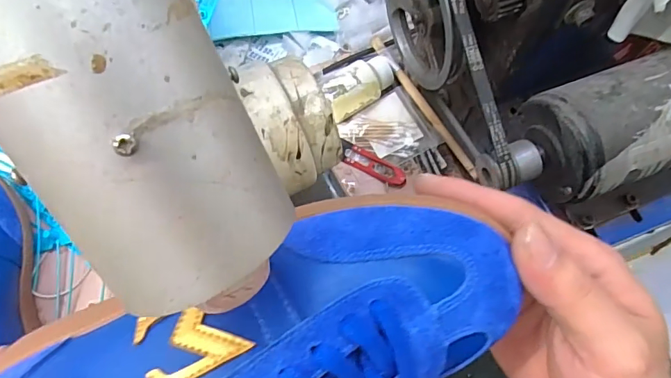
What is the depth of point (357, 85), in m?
0.491
